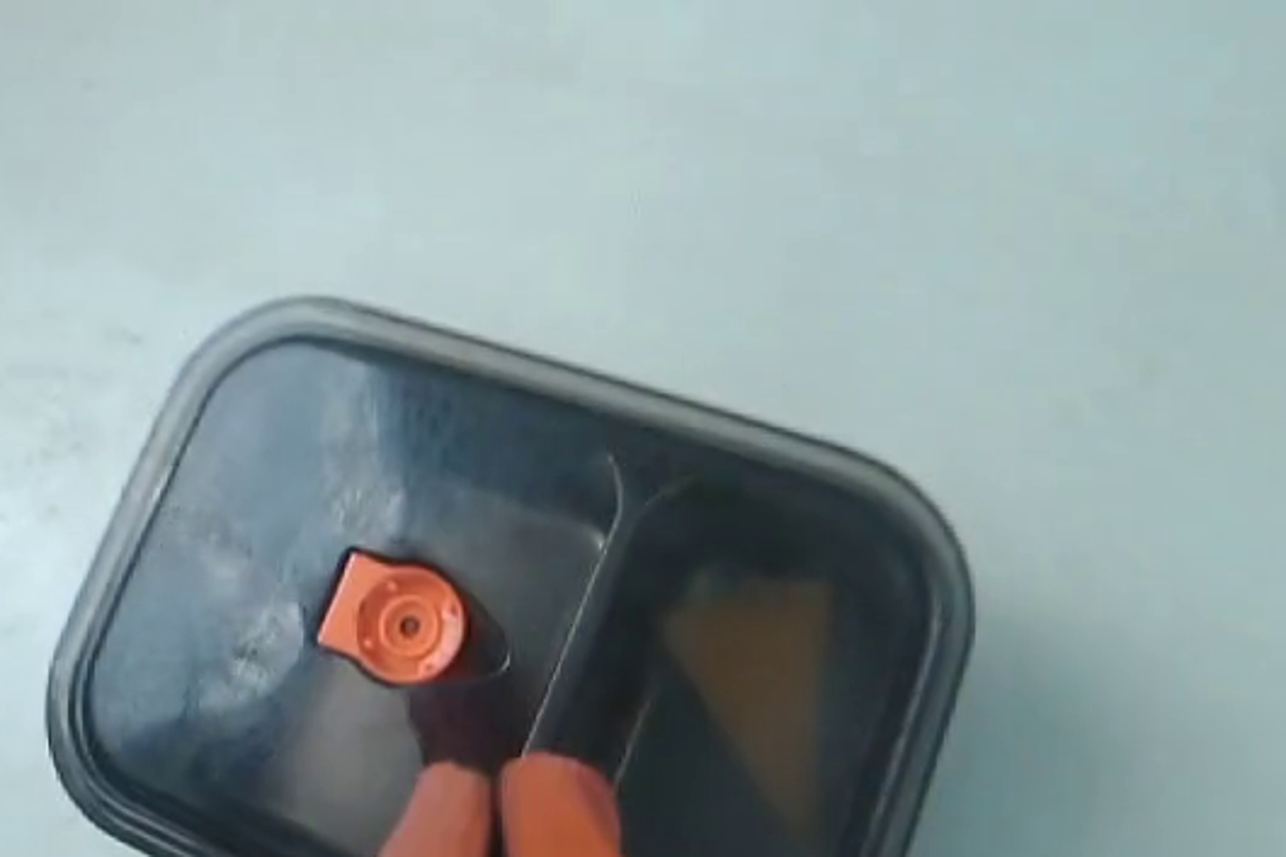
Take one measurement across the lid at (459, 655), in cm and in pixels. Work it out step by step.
Actual span ≈ 23.3 cm
Edge pixels: (97, 550), (926, 792)
Span in the image = √((926 - 97)² + (792 - 550)²) = 864 px
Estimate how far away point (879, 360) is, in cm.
37.8
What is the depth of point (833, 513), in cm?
30.6
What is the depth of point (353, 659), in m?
0.324
